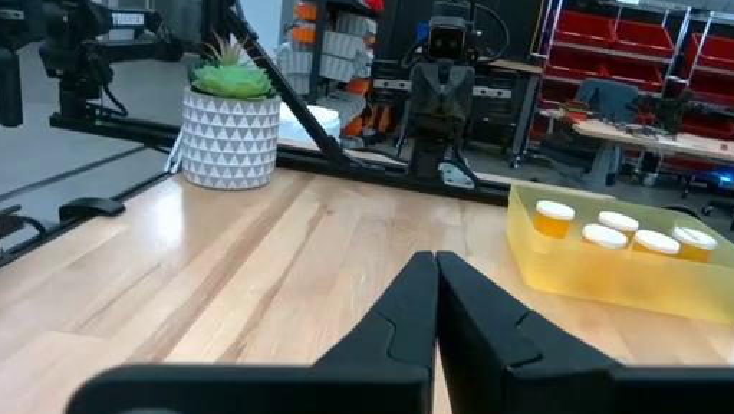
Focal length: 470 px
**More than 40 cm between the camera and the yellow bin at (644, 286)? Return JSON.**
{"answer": true}

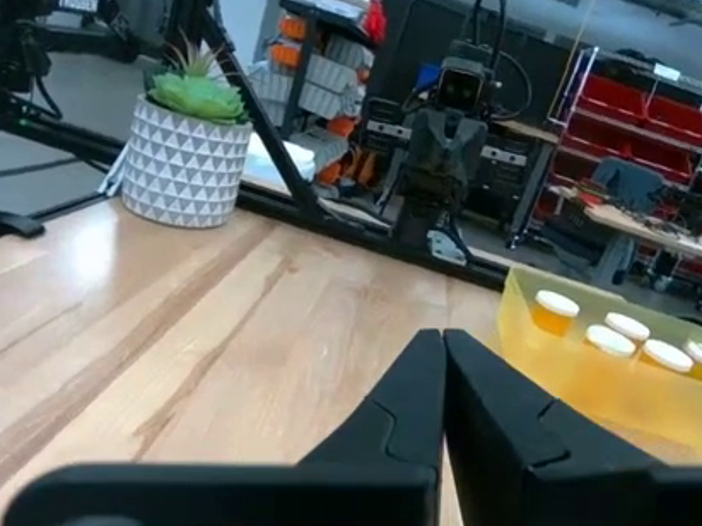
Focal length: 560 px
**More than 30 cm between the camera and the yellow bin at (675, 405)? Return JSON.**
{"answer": true}

